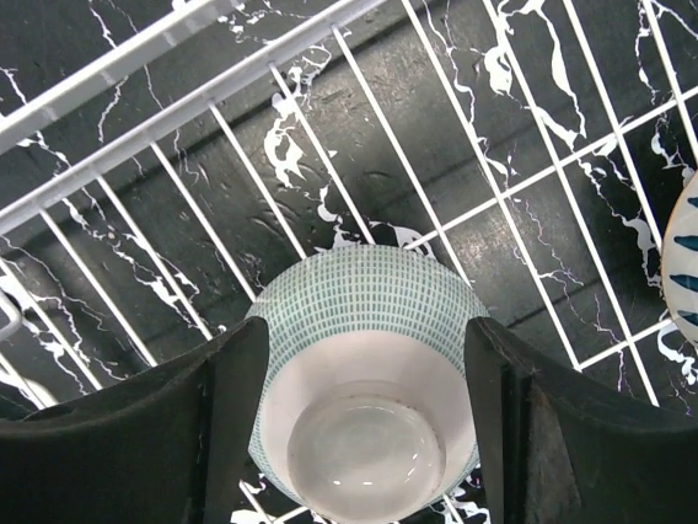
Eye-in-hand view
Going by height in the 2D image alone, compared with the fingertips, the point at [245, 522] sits lower.
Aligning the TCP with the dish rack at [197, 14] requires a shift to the left.
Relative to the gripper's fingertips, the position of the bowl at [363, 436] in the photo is lower.
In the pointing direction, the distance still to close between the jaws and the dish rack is 3.8 centimetres.
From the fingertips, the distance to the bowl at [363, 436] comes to 3.4 centimetres.
